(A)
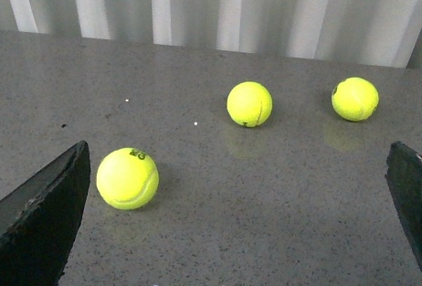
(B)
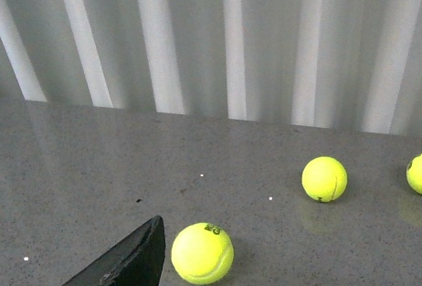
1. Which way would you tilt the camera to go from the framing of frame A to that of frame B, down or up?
up
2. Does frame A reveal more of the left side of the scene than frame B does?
no
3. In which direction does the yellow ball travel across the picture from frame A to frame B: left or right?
right
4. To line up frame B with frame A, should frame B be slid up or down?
up
